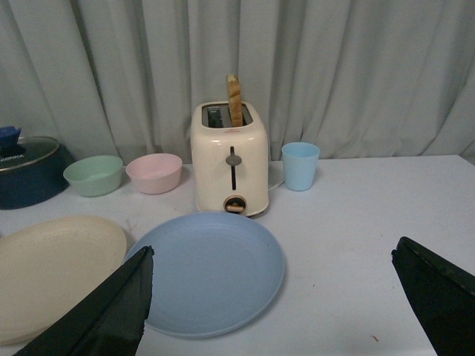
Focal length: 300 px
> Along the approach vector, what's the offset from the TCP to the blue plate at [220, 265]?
The blue plate at [220, 265] is 24.4 centimeters ahead.
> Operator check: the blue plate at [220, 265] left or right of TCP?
I'm going with left.
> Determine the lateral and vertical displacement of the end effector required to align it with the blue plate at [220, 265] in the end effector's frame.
It's 3.5 centimeters left and 26.0 centimeters down.
